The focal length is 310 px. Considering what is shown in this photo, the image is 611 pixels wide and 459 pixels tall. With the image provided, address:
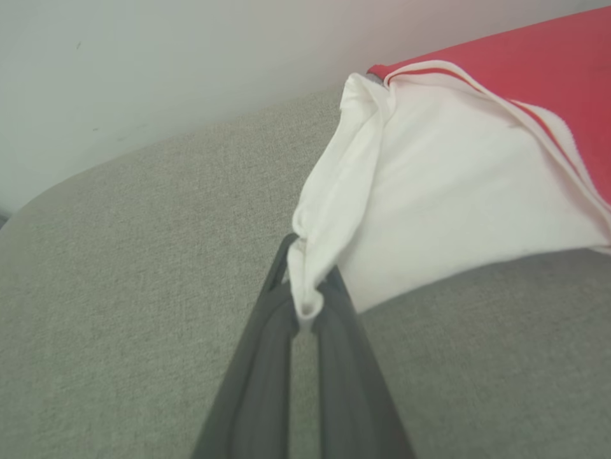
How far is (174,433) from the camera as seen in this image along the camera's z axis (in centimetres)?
15.2

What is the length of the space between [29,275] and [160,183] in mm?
127

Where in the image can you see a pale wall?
(100, 77)

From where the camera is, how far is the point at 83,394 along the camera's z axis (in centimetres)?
17.8

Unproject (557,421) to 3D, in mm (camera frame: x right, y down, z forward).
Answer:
(99, 76, 116)

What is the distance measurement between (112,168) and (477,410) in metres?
0.345

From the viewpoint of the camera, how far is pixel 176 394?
16.1 cm

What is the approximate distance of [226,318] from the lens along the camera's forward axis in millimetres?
176

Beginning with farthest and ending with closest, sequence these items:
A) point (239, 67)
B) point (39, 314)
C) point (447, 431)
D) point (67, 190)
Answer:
point (239, 67), point (67, 190), point (39, 314), point (447, 431)

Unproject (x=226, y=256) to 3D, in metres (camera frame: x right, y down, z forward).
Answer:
(-0.050, 0.017, 0.200)

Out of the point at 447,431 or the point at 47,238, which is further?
the point at 47,238

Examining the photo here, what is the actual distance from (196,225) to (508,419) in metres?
0.206

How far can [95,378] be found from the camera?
18.1 centimetres

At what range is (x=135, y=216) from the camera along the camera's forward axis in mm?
249

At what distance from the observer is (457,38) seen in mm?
411

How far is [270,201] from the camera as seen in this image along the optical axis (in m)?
0.216

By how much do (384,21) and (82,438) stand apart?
0.485m

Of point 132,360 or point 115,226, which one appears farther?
point 115,226
